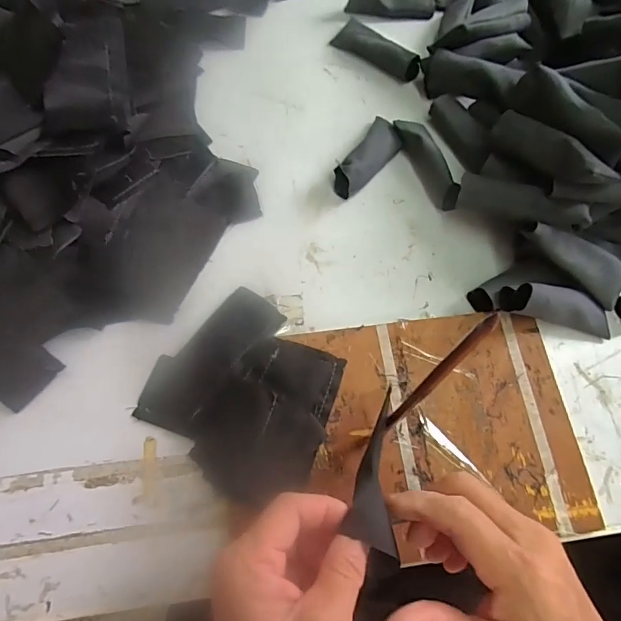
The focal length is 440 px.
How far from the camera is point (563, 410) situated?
351mm

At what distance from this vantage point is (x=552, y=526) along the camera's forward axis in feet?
1.050

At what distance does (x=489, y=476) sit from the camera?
33.3 centimetres

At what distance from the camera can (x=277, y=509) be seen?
202 millimetres

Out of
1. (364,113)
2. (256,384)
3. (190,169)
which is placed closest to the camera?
(256,384)

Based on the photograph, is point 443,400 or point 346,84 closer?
point 443,400

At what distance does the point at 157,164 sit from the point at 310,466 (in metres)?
0.290

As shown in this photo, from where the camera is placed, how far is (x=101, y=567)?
1.029 ft

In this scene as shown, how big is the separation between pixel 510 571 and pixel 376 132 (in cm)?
38.4

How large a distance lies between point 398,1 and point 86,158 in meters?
0.417

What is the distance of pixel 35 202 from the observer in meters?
0.323

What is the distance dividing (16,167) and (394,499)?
1.103 ft

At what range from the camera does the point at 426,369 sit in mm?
360

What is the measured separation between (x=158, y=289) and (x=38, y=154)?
0.436 feet

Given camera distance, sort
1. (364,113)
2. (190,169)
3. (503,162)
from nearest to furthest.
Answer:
(503,162) < (190,169) < (364,113)

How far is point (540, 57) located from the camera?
19.26 inches

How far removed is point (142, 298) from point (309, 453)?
0.635ft

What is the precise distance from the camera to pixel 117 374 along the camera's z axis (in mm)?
360

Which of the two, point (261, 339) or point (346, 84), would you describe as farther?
point (346, 84)

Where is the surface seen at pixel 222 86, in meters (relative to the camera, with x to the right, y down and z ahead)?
(-0.099, -0.250, 0.486)

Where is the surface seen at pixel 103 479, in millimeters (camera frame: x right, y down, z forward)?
(-159, 129, 334)

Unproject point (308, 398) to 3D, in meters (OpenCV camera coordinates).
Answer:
(-0.002, 0.069, 0.339)

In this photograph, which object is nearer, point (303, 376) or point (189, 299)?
point (303, 376)
